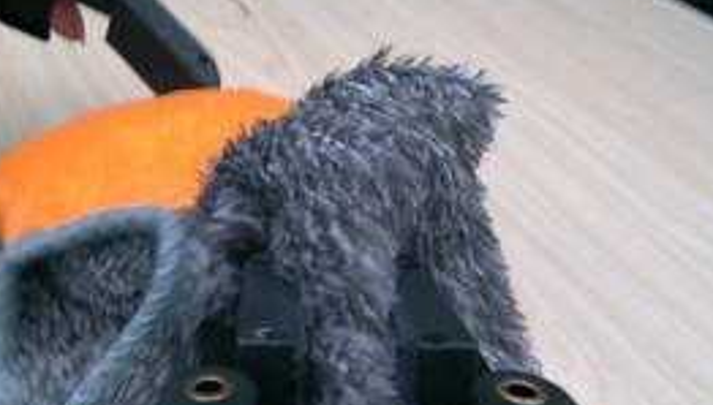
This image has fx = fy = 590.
- Please give distance of point [657, 4] from the grey furry cloth at [376, 180].
[A] 511 millimetres [B] 272 millimetres
- [A]
- Which one is closer to the lens, point [657, 4] or point [360, 224], in this image?
[A] point [657, 4] [B] point [360, 224]
- [B]
- distance from point [112, 93] to point [360, 224]?
[A] 276 millimetres [B] 68 millimetres [C] 137 millimetres
- [A]
- I'd like the distance from the camera to point [88, 82].
[A] 320 millimetres [B] 547 millimetres
- [A]
- Is point [112, 93] farther from the camera than point [314, 387], or is it the other way around?
[A] point [112, 93] [B] point [314, 387]
- [A]
- Estimate depth: the grey furry cloth at [376, 180].
[A] 88 millimetres [B] 144 millimetres [C] 54 millimetres [D] 33 millimetres
- [A]
